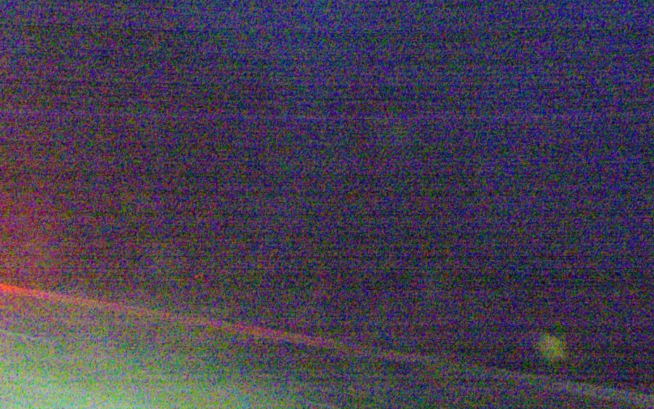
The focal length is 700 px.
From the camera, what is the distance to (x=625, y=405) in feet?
55.8

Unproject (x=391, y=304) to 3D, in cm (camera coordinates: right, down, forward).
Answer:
(311, 463, 3306)

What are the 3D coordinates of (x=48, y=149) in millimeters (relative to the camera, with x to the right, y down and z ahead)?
(-20808, -3722, 54825)

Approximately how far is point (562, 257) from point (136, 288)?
72.0 ft

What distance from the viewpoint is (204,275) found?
3734 centimetres

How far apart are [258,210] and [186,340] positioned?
8108 mm

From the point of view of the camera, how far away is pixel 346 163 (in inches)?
1059

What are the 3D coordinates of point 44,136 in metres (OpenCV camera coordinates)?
(-21.01, -4.69, 54.77)

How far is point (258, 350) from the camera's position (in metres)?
24.4

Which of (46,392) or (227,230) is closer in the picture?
(46,392)

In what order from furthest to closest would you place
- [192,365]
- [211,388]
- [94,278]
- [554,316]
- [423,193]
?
1. [94,278]
2. [423,193]
3. [554,316]
4. [192,365]
5. [211,388]

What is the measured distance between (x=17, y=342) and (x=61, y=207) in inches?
1729

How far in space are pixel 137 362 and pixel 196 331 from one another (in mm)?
13019

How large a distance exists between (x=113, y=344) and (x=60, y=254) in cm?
4023

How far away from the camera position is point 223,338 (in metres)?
25.3

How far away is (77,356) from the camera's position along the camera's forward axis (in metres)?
12.7

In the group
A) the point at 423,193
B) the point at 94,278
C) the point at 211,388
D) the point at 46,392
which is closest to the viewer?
the point at 46,392

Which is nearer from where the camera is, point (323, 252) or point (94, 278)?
point (323, 252)

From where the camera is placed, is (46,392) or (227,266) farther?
(227,266)

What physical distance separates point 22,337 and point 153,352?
2.81m

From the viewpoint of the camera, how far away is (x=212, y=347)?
2590 cm

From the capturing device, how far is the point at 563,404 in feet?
59.5

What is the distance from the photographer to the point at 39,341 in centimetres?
1455
